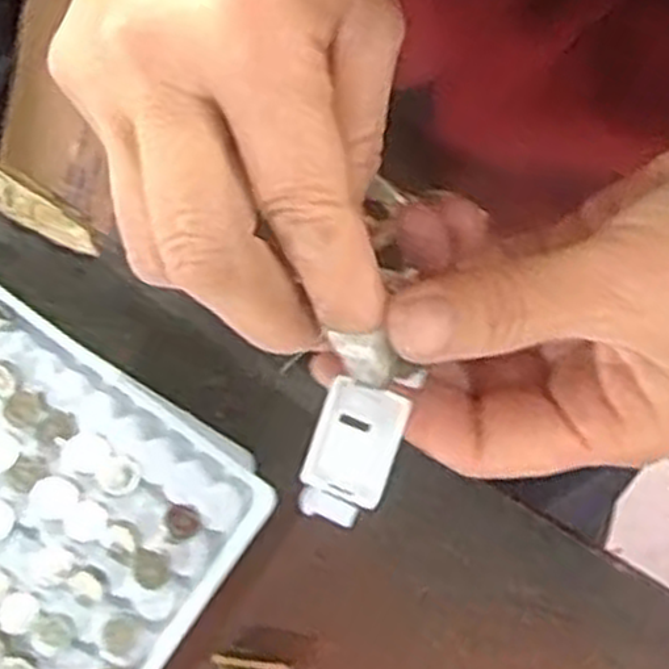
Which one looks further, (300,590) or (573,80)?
(573,80)

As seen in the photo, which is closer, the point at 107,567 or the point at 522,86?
the point at 107,567

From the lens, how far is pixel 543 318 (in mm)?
224

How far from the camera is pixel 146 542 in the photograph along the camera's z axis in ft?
0.99

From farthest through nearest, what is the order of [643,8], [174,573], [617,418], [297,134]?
[643,8] → [174,573] → [617,418] → [297,134]

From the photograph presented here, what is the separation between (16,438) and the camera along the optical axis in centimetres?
30.9

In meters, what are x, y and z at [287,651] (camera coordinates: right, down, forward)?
(-0.014, 0.097, 0.319)

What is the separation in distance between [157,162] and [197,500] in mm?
132

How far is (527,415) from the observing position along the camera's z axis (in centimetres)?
24.5

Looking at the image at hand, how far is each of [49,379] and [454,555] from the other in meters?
0.14

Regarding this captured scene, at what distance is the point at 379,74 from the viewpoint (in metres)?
0.22

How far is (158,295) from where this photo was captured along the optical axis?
1.060ft

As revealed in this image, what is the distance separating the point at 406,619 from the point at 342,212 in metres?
0.16

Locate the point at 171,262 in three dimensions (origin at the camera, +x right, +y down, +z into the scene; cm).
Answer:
(-3.4, -1.6, 20.6)

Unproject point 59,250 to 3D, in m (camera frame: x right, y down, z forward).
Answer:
(-0.090, -0.028, 0.325)

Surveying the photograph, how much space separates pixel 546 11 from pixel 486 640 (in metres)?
0.22

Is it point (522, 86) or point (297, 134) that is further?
point (522, 86)

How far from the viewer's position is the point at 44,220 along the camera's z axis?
325 millimetres

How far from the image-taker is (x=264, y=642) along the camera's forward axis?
0.32 m

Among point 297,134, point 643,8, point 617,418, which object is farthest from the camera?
point 643,8

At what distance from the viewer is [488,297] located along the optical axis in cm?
22.4

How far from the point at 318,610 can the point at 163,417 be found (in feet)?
0.26

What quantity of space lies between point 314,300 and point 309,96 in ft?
0.16
